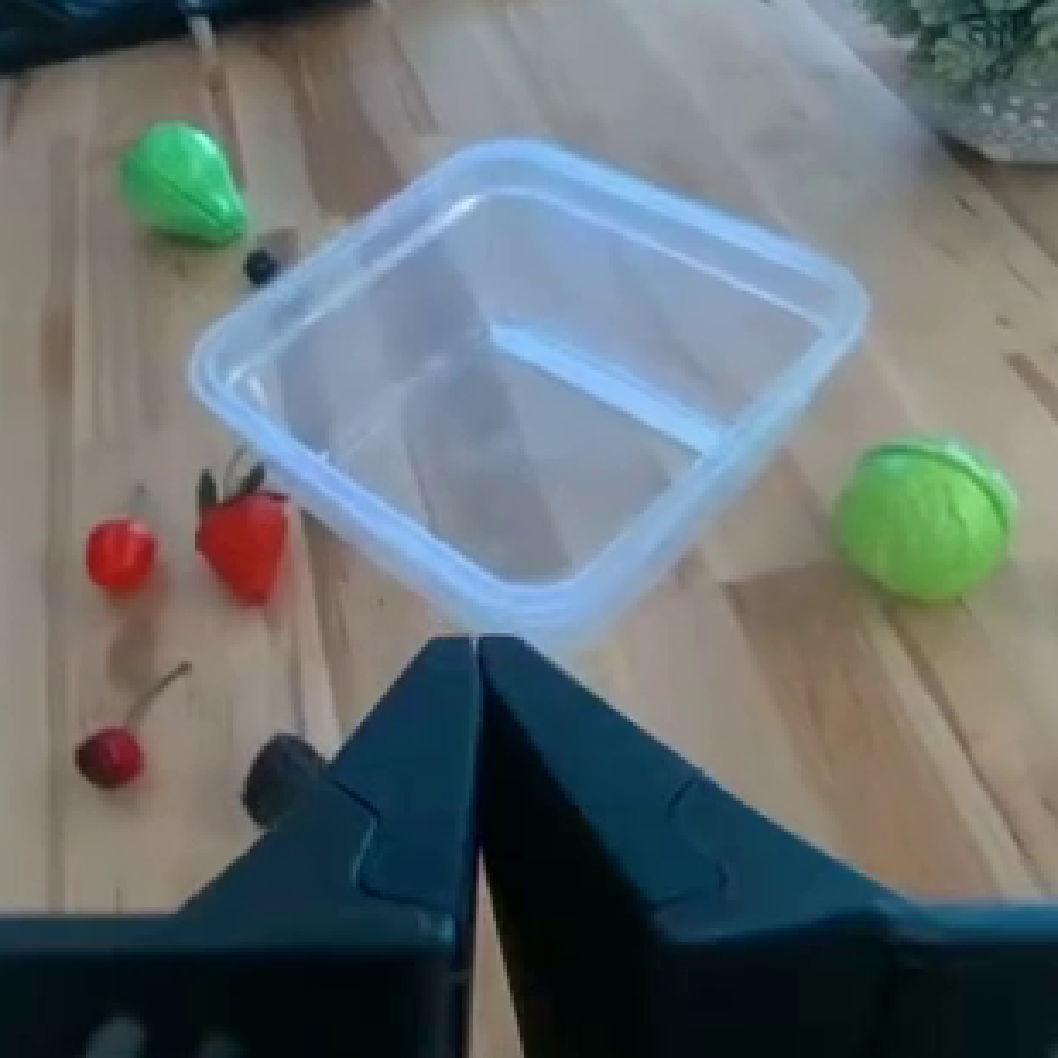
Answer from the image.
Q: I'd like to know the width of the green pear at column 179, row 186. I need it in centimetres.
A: approximately 5.2 centimetres
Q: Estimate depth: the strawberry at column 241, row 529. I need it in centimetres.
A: approximately 38.3 centimetres
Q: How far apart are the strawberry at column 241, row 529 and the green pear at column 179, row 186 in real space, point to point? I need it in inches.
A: approximately 7.8 inches
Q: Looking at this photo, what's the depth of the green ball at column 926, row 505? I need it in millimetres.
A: approximately 328 millimetres
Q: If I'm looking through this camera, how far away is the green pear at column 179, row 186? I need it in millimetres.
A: approximately 505 millimetres
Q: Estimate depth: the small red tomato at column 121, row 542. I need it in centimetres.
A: approximately 39.0 centimetres
